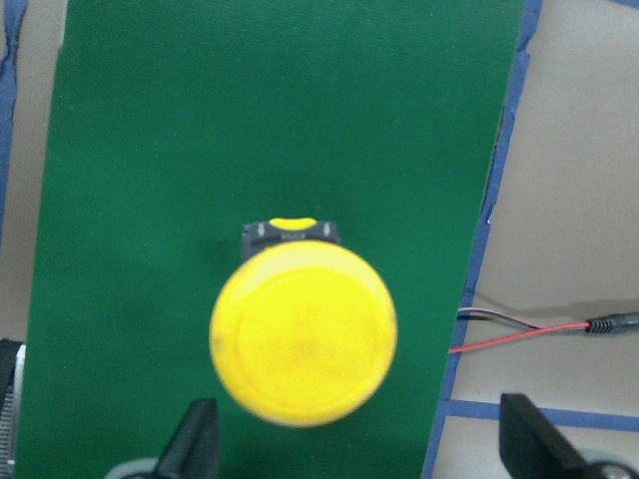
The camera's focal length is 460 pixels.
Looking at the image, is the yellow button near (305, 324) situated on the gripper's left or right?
left
